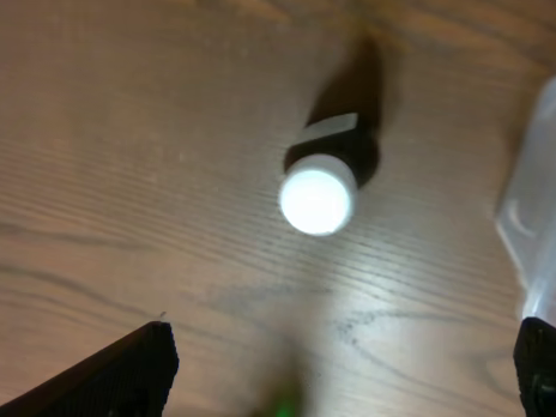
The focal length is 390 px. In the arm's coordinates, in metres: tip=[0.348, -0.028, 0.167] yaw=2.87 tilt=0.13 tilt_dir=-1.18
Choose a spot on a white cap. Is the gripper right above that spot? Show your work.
White cap: pixel (318, 189)
Spot straight below the gripper: (348, 227)
Offset right in the picture ≈ -0.012 m
Offset up in the picture ≈ 0.016 m
Picture right, in the arm's axes = (cos(yaw), sin(yaw)) = (cos(2.87), sin(2.87)) = (-0.963, 0.268)
Picture up, in the arm's axes = (-sin(yaw), cos(yaw)) = (-0.268, -0.963)
Move = offset right × picture right + offset up × picture up = -0.012 × (-0.963, 0.268) + 0.016 × (-0.268, -0.963) = (0.007, -0.019) m
Target = tip + move = (0.348, -0.028) + (0.007, -0.019) = (0.355, -0.047) m
Distance to move = √(0.007² + (-0.019)²) = 0.02025 m
Lined up (within 0.02 m)? 0.02025 ≥ 0.02, so no
